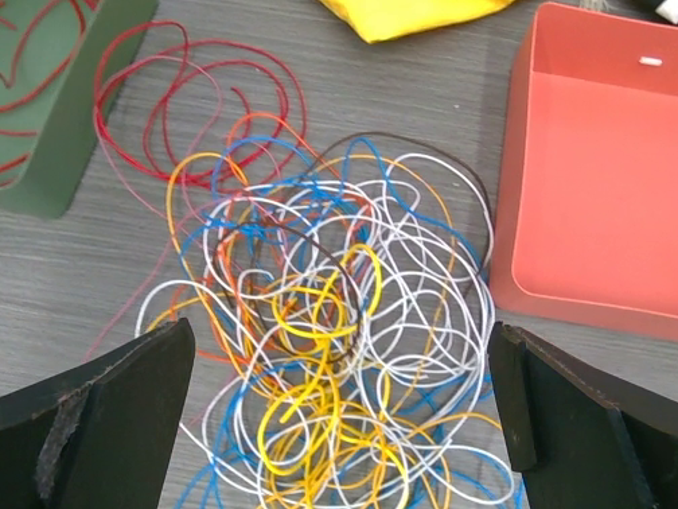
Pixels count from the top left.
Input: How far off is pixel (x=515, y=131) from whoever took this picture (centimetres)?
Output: 35.7 centimetres
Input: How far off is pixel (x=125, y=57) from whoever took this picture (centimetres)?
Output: 40.0 centimetres
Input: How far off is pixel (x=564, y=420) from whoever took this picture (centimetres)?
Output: 10.2 centimetres
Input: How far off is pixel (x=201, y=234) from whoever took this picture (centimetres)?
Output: 37.3 centimetres
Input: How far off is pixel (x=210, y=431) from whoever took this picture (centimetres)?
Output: 33.7 centimetres
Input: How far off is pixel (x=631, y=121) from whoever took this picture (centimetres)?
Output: 39.6 centimetres
